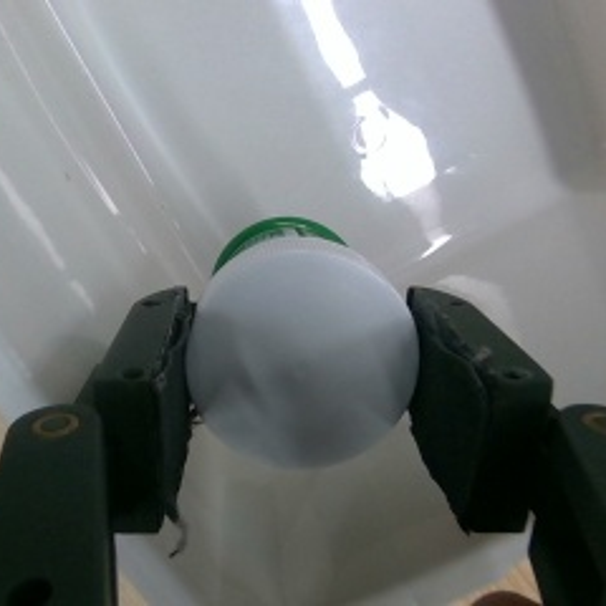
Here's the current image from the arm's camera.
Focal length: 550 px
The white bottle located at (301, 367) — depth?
9.0 centimetres
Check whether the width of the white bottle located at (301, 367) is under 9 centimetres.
yes
